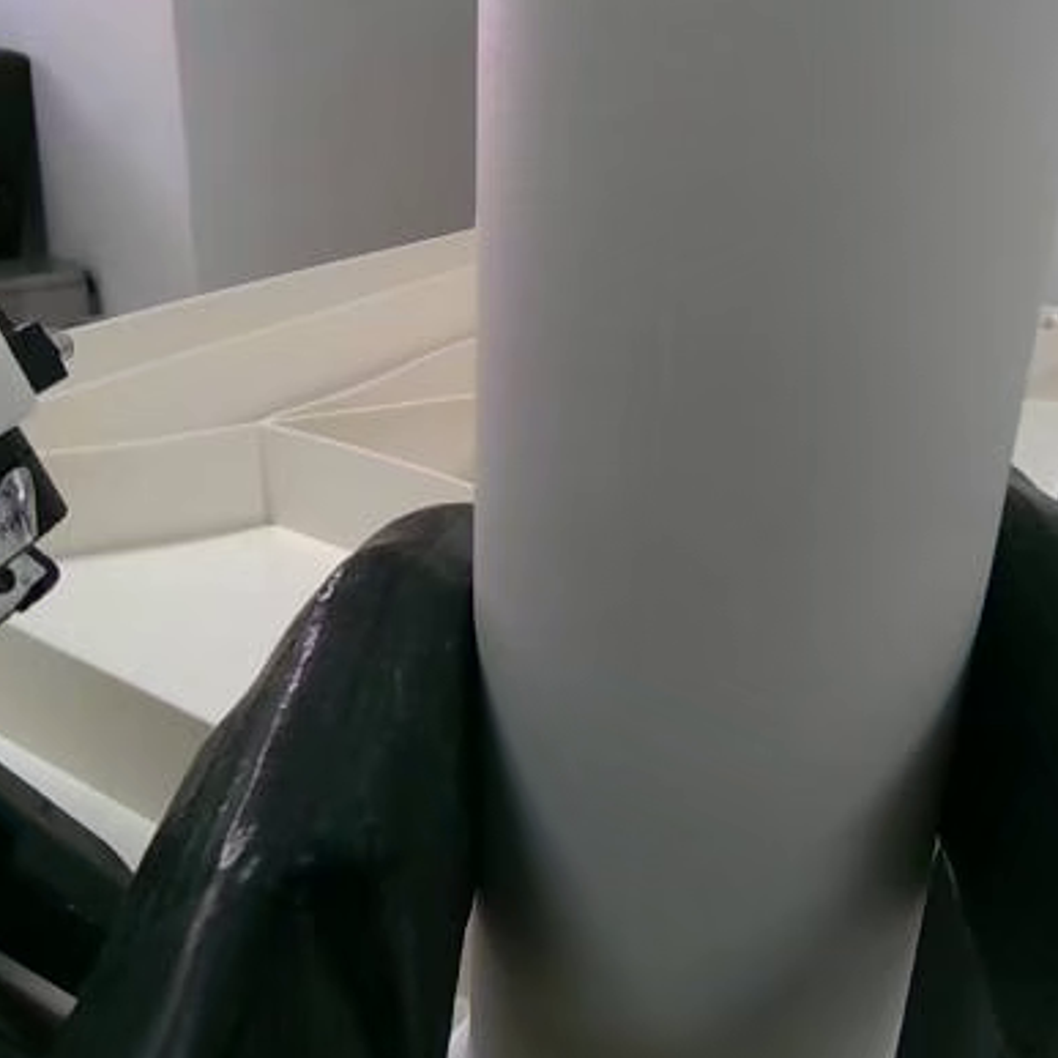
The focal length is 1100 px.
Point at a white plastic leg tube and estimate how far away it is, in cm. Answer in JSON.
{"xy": [791, 20], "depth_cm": 5.5}
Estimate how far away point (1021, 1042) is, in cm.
6.3
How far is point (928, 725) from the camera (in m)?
0.068
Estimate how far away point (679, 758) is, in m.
0.064
